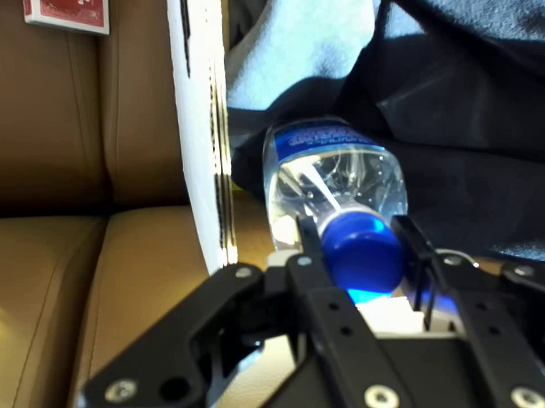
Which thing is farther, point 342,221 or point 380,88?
point 380,88

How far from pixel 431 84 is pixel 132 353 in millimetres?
236

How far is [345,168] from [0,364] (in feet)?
0.608

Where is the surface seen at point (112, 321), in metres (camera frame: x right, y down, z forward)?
(-0.094, 0.069, 0.246)

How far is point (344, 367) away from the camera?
0.075 m

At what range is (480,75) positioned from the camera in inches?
9.81

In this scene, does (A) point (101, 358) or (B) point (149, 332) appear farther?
(A) point (101, 358)

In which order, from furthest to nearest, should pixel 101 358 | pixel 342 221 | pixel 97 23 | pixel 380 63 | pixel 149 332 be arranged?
pixel 97 23 → pixel 380 63 → pixel 101 358 → pixel 342 221 → pixel 149 332

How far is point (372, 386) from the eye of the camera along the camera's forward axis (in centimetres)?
7.1

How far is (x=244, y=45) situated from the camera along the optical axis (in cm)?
24.4

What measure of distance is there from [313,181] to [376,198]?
0.030m

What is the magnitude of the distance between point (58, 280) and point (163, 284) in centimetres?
6.2

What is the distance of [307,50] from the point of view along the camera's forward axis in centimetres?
24.9

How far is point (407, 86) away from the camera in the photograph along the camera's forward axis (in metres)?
0.261

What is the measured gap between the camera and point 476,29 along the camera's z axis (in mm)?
239

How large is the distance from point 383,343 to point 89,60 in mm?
365

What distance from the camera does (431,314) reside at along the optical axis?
0.132 m

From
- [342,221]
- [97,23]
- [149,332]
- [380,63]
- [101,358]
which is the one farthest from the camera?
[97,23]

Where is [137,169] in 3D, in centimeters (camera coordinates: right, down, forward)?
(-12.9, -3.3, 40.1)

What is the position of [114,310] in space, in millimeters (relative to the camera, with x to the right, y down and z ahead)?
(-96, 64, 254)

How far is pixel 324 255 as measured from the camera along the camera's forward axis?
0.147 metres

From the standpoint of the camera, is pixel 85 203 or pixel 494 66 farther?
pixel 85 203

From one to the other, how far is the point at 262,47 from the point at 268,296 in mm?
171
